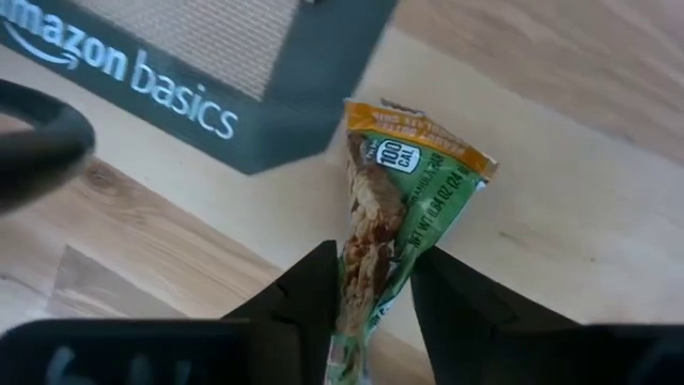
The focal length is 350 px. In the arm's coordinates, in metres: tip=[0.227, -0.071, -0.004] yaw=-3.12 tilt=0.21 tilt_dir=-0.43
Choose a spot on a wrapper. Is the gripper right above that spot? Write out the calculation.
Wrapper: at (368, 273)
Going straight down, the gripper lands at: (376, 256)
Offset right in the image ≈ -0.001 m
Offset up in the image ≈ 0.002 m
Image right, in the arm's axes = (cos(yaw), sin(yaw)) = (cos(-3.12), sin(-3.12)) = (-1.000, -0.022)
Image up, in the arm's axes = (-sin(yaw), cos(yaw)) = (0.022, -1.000)
Move = offset right × image right + offset up × image up = -0.001 × (-1.000, -0.022) + 0.002 × (0.022, -1.000) = (0.001, -0.002) m
New position = tip + move = (0.227, -0.071) + (0.001, -0.002) = (0.228, -0.073) m
Length of the move = √(0.001² + (-0.002)²) = 0.002 m
Lined up (within 0.02 m)? 0.002 < 0.02, so yes
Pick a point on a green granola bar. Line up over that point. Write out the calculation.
Green granola bar: at (401, 198)
Going straight down, the gripper lands at: (376, 256)
Offset right in the image ≈ 0.007 m
Offset up in the image ≈ 0.022 m
Image right, in the arm's axes = (cos(yaw), sin(yaw)) = (cos(-3.12), sin(-3.12)) = (-1.000, -0.022)
Image up, in the arm's axes = (-sin(yaw), cos(yaw)) = (0.022, -1.000)
Move = offset right × image right + offset up × image up = 0.007 × (-1.000, -0.022) + 0.022 × (0.022, -1.000) = (-0.007, -0.022) m
New position = tip + move = (0.227, -0.071) + (-0.007, -0.022) = (0.220, -0.093) m
Length of the move = √((-0.007)² + (-0.022)²) = 0.023 m
Lined up to begin with (within 0.02 m)? 0.023 ≥ 0.02, so no
